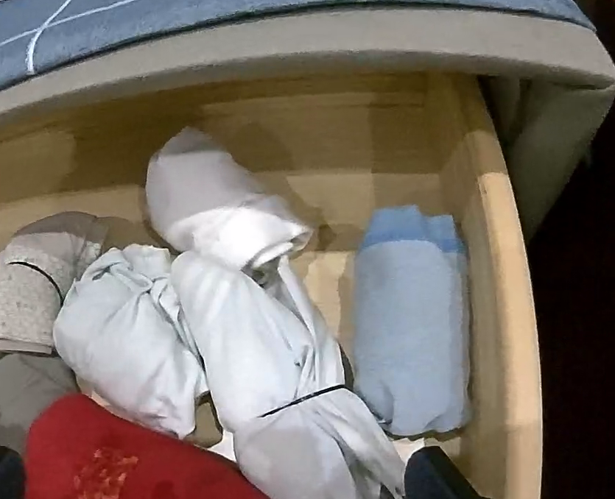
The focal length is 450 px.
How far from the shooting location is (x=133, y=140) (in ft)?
1.06

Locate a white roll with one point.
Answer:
[276,349]

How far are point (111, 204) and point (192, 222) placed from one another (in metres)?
0.10

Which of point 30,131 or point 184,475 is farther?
point 30,131

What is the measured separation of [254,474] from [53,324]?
0.14 m

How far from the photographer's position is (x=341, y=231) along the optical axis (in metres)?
0.28

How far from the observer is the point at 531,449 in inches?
6.04

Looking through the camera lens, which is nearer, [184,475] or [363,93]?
[184,475]

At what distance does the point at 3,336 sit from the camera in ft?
0.67

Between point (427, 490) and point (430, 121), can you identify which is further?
point (430, 121)

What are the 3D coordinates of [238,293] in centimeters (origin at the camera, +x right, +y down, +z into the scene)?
(-3.4, 2.2, 22.2)

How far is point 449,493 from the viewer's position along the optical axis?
0.08m

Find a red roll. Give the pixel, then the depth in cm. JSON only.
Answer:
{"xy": [135, 473], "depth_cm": 17.8}

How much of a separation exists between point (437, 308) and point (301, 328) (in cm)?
6.4

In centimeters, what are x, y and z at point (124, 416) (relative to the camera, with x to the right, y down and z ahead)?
(-9.4, 8.7, 21.2)

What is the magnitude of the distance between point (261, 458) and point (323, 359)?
50 mm

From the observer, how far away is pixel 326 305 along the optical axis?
25.6 centimetres

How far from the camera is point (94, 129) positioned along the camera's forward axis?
32.4cm

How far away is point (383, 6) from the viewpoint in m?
0.15
